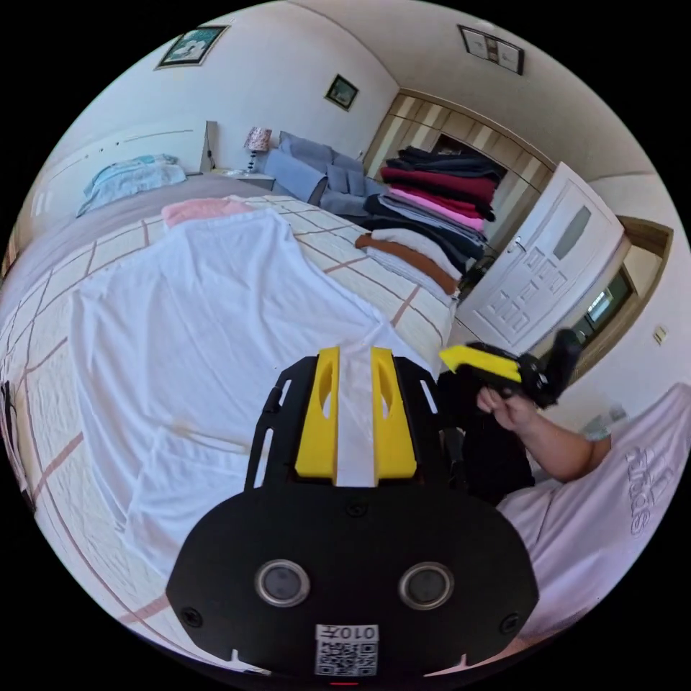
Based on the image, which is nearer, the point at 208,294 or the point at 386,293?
the point at 208,294

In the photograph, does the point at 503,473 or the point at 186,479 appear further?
the point at 503,473

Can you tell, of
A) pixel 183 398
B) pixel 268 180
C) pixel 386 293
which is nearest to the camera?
pixel 183 398

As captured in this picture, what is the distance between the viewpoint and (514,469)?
350 millimetres

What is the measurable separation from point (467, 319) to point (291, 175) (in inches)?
106.26

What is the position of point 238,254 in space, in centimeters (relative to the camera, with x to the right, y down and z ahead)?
(-26.6, -23.9, 41.1)

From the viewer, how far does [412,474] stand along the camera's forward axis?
0.199ft

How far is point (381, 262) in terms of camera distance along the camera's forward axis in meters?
0.695

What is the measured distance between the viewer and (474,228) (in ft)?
1.593

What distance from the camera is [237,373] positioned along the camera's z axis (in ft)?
0.849

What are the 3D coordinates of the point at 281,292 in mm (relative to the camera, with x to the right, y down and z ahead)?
(-142, -129, 403)

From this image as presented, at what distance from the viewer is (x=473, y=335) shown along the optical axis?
89.87 inches

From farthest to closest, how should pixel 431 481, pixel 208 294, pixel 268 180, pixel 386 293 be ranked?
pixel 268 180, pixel 386 293, pixel 208 294, pixel 431 481

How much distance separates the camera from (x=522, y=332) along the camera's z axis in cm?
191.4

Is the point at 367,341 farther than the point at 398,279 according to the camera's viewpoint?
No

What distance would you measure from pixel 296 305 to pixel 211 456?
1.005 feet

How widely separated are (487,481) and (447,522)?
19.85 inches

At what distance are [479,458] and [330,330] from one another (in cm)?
47.0

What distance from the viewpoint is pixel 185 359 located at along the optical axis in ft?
0.781

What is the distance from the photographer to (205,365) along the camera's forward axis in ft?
0.808

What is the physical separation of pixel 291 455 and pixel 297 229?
80.7 cm

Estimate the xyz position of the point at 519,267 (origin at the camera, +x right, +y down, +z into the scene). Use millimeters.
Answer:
(1898, -955, 1639)

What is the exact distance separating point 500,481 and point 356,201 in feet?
10.442
